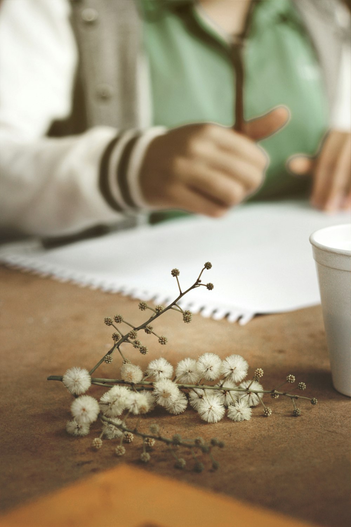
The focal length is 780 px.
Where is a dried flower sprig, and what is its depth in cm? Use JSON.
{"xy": [167, 390], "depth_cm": 41.1}
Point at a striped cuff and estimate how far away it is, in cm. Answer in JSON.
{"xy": [125, 168], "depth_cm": 68.5}
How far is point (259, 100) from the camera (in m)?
0.882
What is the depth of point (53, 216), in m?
0.737
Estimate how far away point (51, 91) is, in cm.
81.1
